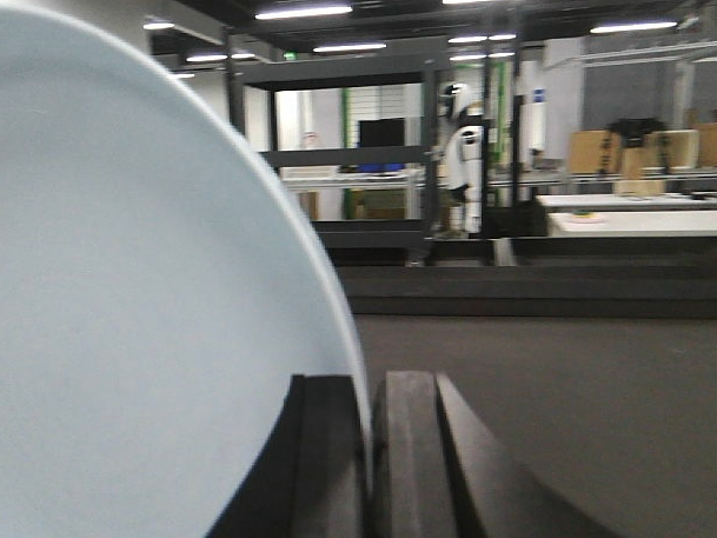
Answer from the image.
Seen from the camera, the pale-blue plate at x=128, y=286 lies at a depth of 6 in.
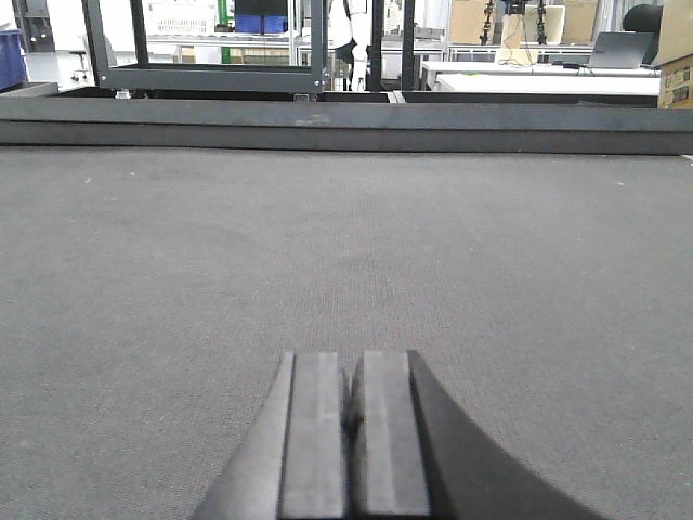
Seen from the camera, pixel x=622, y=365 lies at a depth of 15 in.
